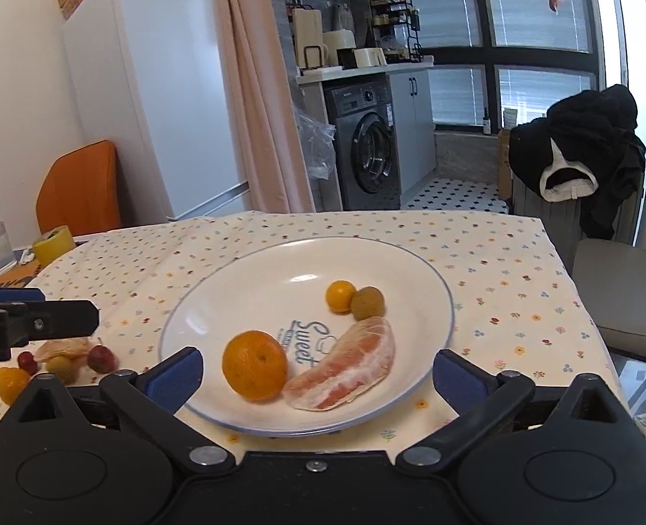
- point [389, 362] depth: 8.7 inches
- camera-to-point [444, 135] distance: 97.4 inches
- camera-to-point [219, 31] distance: 39.5 inches
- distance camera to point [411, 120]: 85.8 inches
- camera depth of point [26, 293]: 6.7 inches
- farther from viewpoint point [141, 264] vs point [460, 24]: point [460, 24]
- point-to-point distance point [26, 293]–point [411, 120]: 92.3 inches
